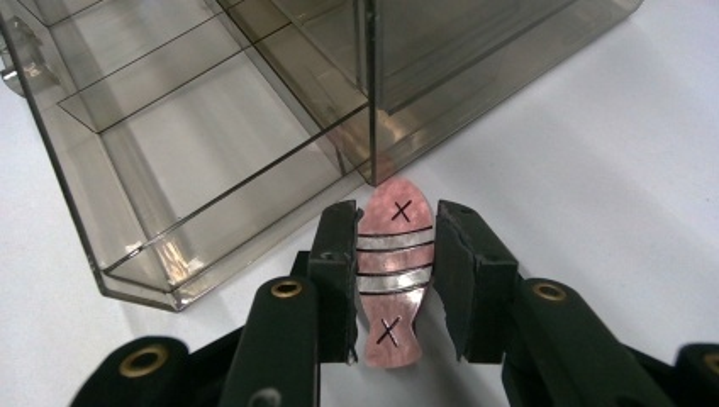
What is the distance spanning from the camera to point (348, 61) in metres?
0.087

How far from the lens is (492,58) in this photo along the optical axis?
104 millimetres

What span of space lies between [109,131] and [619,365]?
0.541 ft

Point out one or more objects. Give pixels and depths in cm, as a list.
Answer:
- drawer [211, 144]: 13.3 cm

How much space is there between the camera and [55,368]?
0.344 feet

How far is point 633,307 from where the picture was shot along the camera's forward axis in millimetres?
104

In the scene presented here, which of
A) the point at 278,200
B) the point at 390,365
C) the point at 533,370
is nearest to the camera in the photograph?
the point at 533,370

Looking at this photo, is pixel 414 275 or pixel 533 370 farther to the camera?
pixel 414 275

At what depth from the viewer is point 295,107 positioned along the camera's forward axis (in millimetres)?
136

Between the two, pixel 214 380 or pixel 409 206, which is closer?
pixel 214 380

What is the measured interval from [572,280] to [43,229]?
0.171 metres

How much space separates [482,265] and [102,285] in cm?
8.1

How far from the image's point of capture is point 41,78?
0.123m

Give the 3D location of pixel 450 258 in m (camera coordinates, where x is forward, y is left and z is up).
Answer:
(0.082, -0.020, -0.012)

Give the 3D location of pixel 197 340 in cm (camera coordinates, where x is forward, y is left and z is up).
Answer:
(10.6, 4.7, -4.0)

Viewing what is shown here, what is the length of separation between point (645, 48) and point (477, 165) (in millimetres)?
87

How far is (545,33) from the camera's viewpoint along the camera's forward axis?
0.113 meters

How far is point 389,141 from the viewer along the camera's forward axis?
0.103 m
